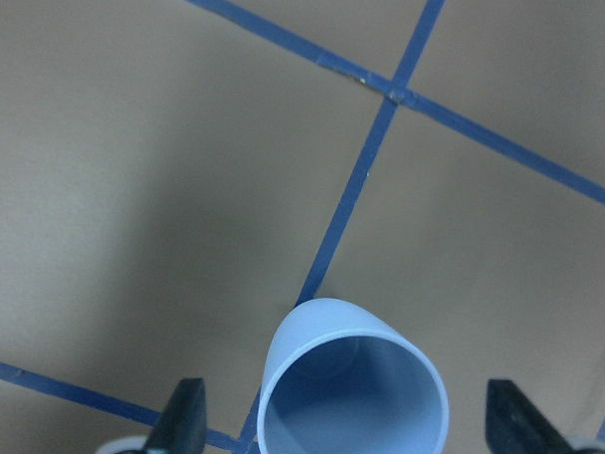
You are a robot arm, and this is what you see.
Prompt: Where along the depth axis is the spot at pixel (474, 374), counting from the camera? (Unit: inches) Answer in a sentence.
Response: The camera sees the spot at pixel (474, 374) at a depth of 13.9 in.

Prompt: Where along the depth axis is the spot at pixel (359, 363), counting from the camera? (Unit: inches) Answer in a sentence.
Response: The camera sees the spot at pixel (359, 363) at a depth of 12.4 in.

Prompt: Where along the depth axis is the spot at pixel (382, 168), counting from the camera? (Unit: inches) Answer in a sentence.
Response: The camera sees the spot at pixel (382, 168) at a depth of 12.7 in.

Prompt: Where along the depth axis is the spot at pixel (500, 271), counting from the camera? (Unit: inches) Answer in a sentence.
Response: The camera sees the spot at pixel (500, 271) at a depth of 13.5 in.

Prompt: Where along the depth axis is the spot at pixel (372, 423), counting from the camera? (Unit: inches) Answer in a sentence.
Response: The camera sees the spot at pixel (372, 423) at a depth of 10.7 in.

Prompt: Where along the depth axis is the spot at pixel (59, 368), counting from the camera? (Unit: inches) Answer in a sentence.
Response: The camera sees the spot at pixel (59, 368) at a depth of 12.2 in.

